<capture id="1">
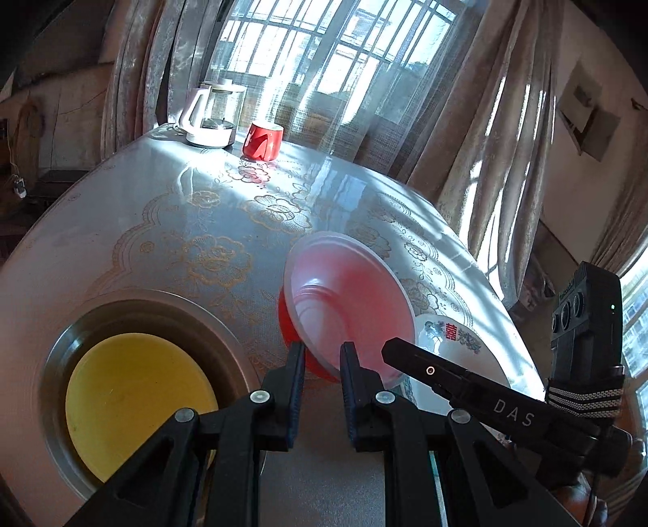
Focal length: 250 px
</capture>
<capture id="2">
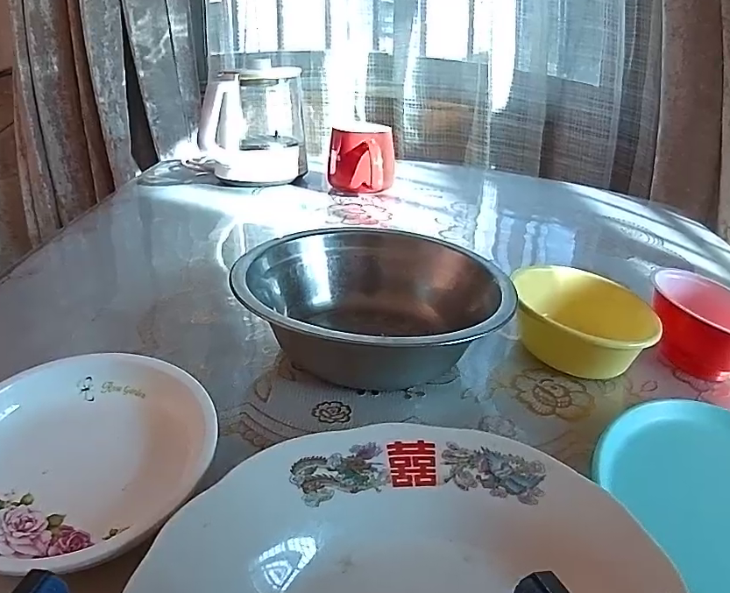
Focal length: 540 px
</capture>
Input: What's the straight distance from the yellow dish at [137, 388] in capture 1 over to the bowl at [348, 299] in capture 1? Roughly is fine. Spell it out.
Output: nineteen centimetres
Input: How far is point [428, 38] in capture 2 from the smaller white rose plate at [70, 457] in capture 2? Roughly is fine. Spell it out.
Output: one hundred fifteen centimetres
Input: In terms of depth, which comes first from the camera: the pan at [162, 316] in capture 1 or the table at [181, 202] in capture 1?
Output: the pan
